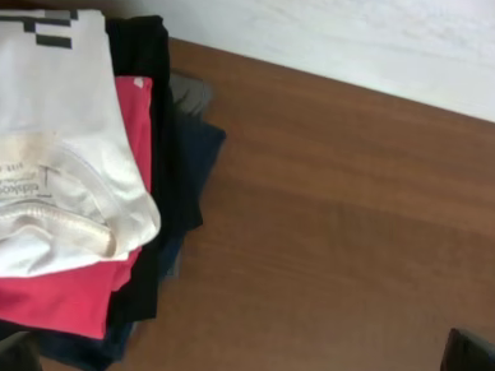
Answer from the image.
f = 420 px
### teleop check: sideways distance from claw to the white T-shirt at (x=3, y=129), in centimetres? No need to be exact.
For the white T-shirt at (x=3, y=129): 18 centimetres left.

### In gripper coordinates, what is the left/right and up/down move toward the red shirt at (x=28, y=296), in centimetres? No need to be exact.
You'd move 17 centimetres left and 13 centimetres down.

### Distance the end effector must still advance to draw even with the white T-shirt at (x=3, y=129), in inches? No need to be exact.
About 9 inches, forward only.

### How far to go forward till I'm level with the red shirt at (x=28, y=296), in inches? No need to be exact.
Looks like 7 inches.

